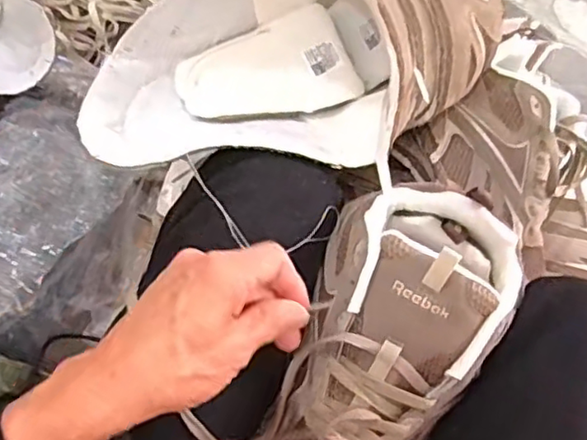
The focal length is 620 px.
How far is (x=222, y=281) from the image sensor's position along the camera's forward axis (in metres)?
0.300

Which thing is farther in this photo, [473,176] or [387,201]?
[473,176]

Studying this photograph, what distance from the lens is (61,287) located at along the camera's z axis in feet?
2.174

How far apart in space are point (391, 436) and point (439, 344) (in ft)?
0.207

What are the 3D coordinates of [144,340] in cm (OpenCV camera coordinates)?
(-6.8, 5.5, 28.5)

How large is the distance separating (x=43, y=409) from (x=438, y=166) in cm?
31.3

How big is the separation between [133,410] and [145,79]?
26.6cm

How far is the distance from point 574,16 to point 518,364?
0.731 m

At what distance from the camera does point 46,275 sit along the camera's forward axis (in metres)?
0.643

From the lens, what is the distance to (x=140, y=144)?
440 mm

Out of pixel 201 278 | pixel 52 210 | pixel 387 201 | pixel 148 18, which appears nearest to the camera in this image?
pixel 201 278

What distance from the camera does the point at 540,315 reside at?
355mm

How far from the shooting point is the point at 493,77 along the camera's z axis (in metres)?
0.459

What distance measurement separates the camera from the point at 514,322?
1.194 feet

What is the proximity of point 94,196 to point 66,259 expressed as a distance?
0.080 meters

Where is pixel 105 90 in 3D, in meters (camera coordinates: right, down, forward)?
(-0.136, -0.094, 0.449)

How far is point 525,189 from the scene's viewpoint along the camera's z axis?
1.544 feet

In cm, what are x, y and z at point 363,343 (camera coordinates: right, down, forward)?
(4.0, 7.0, 35.4)

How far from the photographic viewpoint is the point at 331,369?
0.366 meters

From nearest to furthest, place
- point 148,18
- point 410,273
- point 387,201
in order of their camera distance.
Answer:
point 410,273 < point 387,201 < point 148,18

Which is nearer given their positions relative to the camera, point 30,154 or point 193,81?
point 193,81

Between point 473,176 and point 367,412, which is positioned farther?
point 473,176

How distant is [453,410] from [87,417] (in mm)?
216
